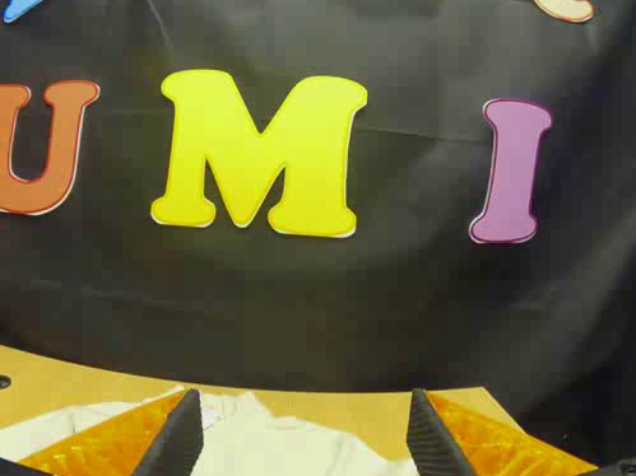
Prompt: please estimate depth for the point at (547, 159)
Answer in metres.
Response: 0.916

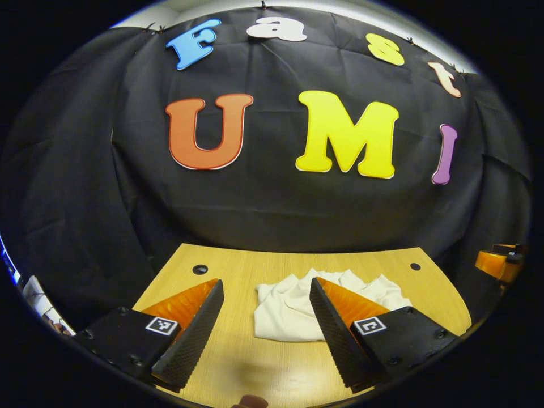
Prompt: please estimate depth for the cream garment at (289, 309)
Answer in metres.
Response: 0.391

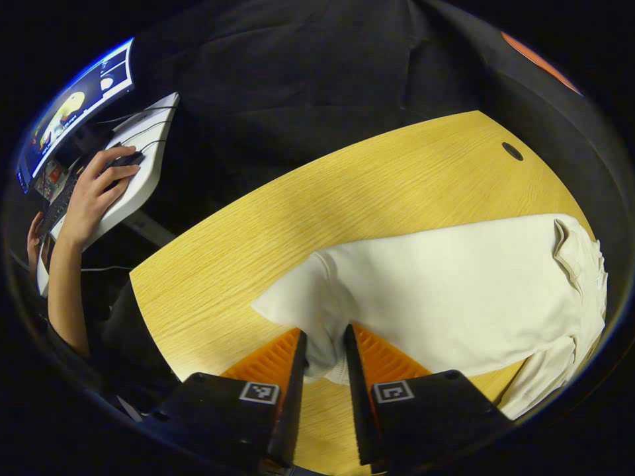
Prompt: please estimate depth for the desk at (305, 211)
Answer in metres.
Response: 0.191

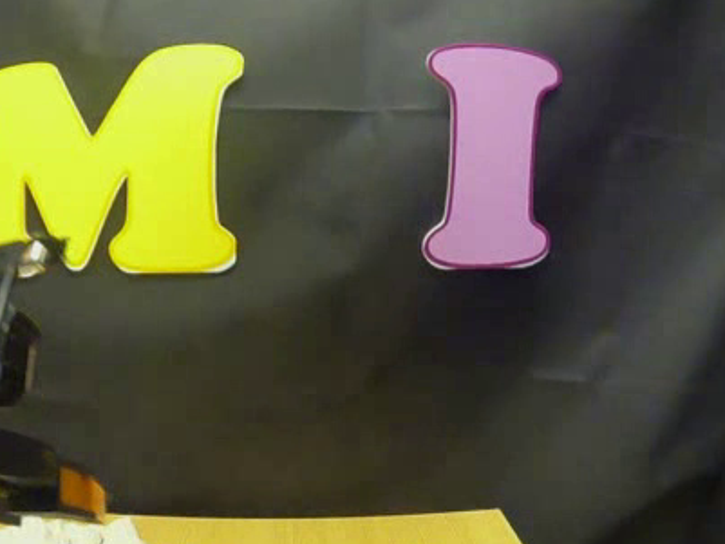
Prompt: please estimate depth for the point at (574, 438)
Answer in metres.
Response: 0.894

